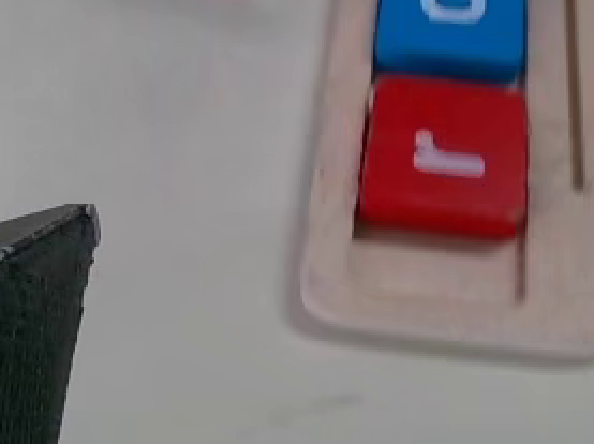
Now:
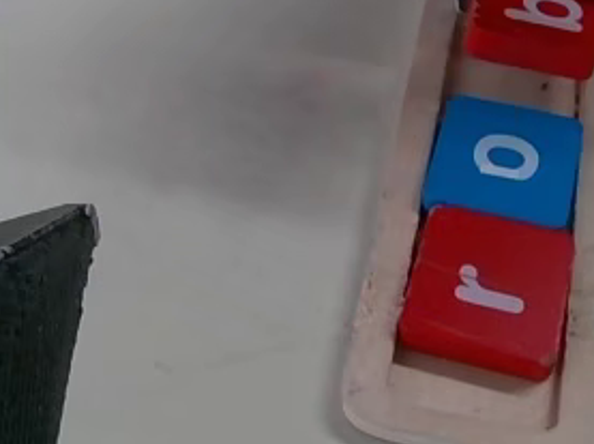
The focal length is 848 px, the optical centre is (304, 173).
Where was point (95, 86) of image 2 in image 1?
out of view
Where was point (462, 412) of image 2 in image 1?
[426, 294]
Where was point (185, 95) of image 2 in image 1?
out of view
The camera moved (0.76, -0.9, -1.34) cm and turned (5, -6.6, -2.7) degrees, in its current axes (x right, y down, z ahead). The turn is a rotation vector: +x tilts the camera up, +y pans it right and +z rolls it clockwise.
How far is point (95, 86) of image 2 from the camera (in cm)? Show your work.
In image 1: out of view, so can't triangulate
Depth by eye ≈ 20.4 cm
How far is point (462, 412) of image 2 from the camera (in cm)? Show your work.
In image 1: (426, 294)
Lens distortion: small
Without the rotation = (426, 294) rotated by (-5, 6.6, 2.7) degrees = (523, 383)
Shift in x = 523 - 462 = 61 px
Pixels from centre = 523 - 304 = 219 px
Depth = (focal length · move right - pixels from centre · move ahead) / shift = (848 · 0.76 - 219 · (-1.34)) / 61 = (644.48 - (-293.46)) / 61 = 937.94 / 61 = 15.4 cm
